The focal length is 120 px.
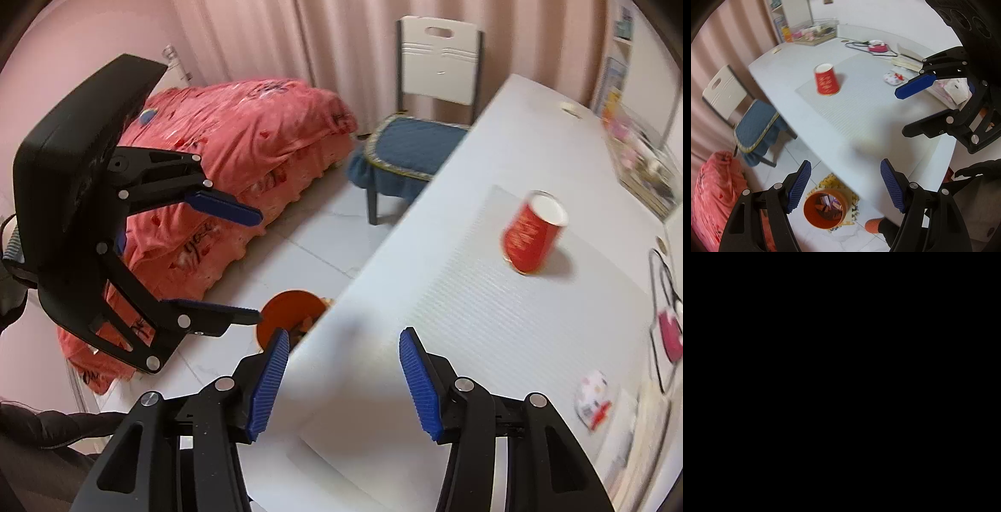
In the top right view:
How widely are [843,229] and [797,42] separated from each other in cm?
141.9

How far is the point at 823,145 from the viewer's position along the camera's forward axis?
0.874 feet

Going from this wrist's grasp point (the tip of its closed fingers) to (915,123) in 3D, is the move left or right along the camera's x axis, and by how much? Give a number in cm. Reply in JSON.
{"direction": "right", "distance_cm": 6.3}

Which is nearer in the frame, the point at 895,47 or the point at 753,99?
the point at 895,47

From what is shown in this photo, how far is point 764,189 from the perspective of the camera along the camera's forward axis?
872 millimetres

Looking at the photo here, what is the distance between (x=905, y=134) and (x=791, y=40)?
1054 mm

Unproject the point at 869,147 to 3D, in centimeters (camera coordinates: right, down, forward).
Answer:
(5.3, 3.1, 25.3)

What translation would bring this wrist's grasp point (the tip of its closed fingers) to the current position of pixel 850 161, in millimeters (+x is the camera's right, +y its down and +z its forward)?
(12, 24, 114)

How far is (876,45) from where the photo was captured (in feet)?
1.45

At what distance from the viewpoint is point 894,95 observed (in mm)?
314

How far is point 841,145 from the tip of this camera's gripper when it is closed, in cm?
13.3

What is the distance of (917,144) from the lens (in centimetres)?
24.3

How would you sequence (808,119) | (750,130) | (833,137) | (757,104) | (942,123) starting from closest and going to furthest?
(942,123) → (833,137) → (808,119) → (750,130) → (757,104)

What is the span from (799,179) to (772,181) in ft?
3.71

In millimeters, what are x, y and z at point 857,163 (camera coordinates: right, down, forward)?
(26, 63, 241)

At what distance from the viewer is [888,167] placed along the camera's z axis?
97 mm

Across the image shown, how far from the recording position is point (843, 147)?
26.0 cm

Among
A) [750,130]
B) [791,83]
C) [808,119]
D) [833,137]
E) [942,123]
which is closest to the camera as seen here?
[942,123]

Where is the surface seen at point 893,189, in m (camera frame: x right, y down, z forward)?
(0.038, 0.044, 0.081)

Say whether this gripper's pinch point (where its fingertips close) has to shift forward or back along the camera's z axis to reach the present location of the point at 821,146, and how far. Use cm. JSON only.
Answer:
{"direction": "forward", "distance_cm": 13.5}

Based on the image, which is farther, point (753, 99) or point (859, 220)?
point (753, 99)

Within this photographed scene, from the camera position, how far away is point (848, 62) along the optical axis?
41.5 centimetres

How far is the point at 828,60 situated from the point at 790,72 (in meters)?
0.17

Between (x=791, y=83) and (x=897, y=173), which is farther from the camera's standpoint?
(x=791, y=83)

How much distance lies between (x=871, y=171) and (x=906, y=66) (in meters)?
0.40

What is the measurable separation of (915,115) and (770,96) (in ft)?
1.61

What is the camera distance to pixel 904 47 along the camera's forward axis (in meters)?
0.40
